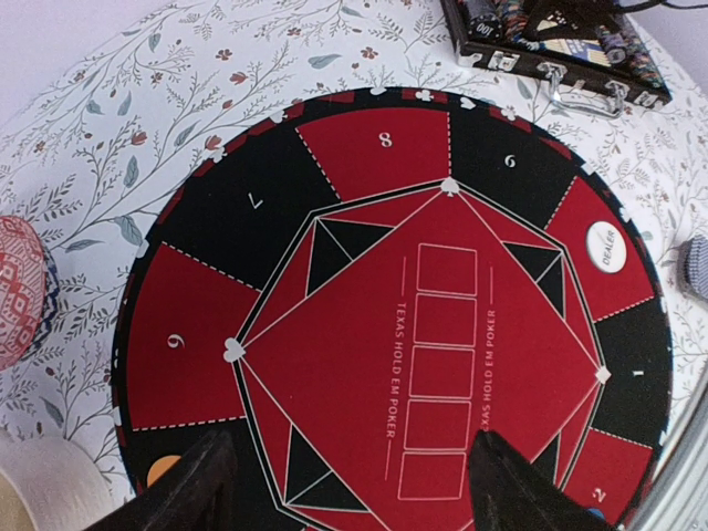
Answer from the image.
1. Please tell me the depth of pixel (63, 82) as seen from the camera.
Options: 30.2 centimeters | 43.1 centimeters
30.2 centimeters
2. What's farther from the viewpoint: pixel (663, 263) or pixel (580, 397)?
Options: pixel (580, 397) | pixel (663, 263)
pixel (663, 263)
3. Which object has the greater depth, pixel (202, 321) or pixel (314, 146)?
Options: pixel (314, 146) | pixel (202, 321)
pixel (314, 146)
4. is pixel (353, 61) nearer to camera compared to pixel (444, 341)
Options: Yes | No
No
